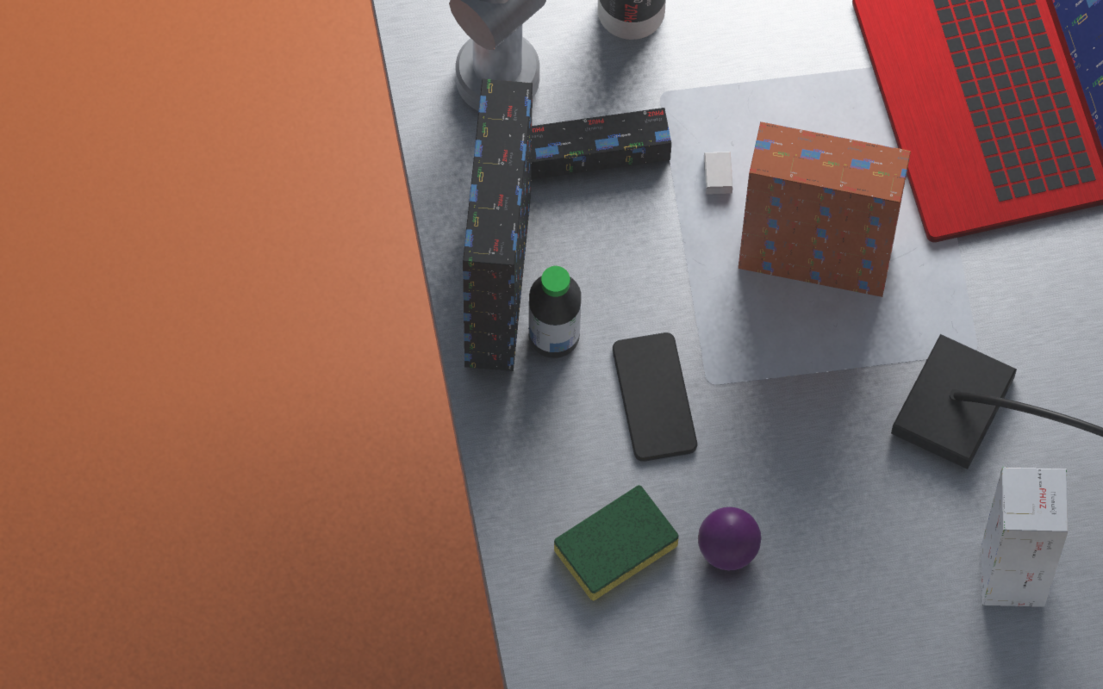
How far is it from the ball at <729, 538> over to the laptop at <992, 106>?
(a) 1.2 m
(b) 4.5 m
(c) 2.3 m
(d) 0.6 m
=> (d) 0.6 m
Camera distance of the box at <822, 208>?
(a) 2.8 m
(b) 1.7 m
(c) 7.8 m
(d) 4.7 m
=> (d) 4.7 m
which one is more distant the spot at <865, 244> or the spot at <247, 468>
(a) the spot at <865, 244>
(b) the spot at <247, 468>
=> (b) the spot at <247, 468>
